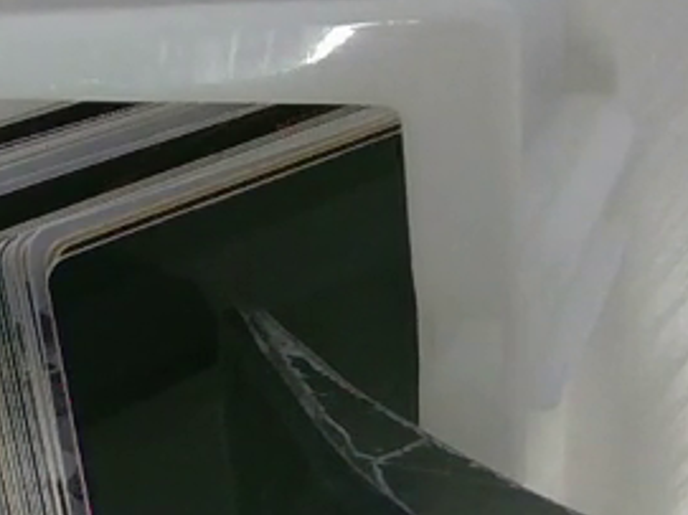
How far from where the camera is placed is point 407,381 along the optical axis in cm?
16.2

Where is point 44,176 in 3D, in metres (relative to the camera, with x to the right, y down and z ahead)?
(-0.038, -0.010, 0.138)

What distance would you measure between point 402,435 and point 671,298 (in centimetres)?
9.9

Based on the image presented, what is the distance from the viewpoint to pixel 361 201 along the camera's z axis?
0.148 meters

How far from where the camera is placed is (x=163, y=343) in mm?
136

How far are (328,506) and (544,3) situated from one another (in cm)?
10.4

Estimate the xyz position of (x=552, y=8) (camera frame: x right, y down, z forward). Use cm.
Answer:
(3.0, -3.7, 17.5)

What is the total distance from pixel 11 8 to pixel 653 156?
118mm

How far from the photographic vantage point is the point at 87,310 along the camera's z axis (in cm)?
12.8

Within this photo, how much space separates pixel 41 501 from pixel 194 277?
36 mm

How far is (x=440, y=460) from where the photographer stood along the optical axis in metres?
0.099

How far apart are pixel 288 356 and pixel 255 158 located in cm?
3.0

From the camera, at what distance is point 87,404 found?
0.432 ft

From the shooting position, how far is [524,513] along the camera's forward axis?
0.087m

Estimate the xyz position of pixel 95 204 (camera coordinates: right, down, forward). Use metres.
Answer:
(-0.031, -0.007, 0.135)

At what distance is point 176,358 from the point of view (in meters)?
0.138

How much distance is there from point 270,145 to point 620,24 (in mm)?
61

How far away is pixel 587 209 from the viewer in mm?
183
